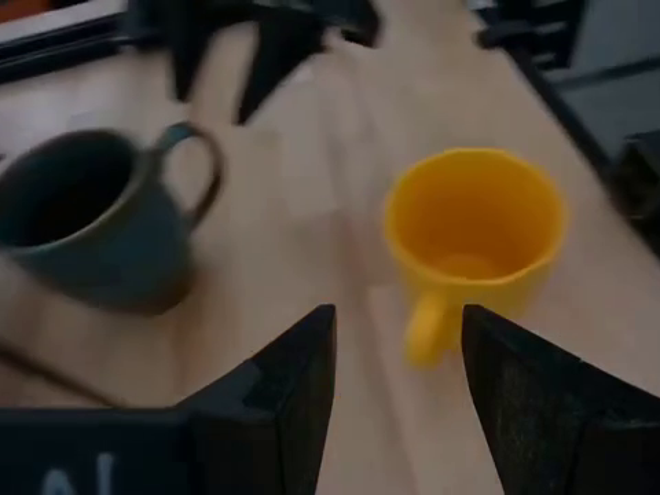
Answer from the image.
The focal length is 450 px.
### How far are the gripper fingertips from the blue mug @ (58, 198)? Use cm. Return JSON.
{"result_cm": 28.7}

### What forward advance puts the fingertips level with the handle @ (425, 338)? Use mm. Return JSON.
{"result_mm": 83}

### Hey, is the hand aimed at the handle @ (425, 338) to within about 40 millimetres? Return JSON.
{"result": false}

